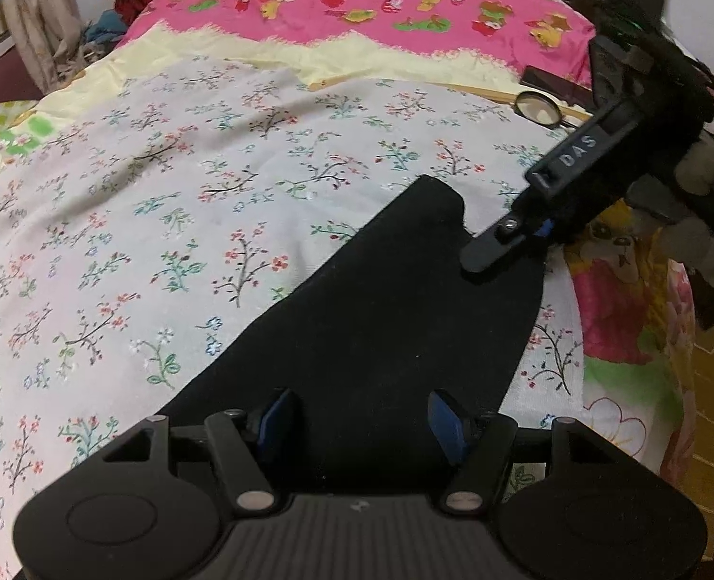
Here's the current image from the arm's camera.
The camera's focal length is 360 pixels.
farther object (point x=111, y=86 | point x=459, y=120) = point x=111, y=86
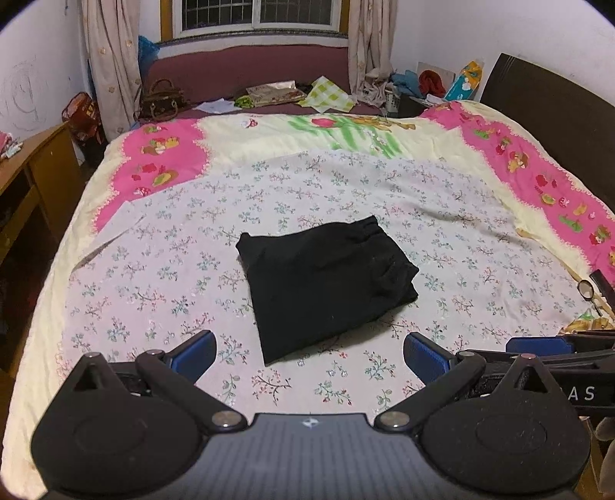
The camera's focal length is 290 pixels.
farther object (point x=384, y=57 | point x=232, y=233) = point x=384, y=57
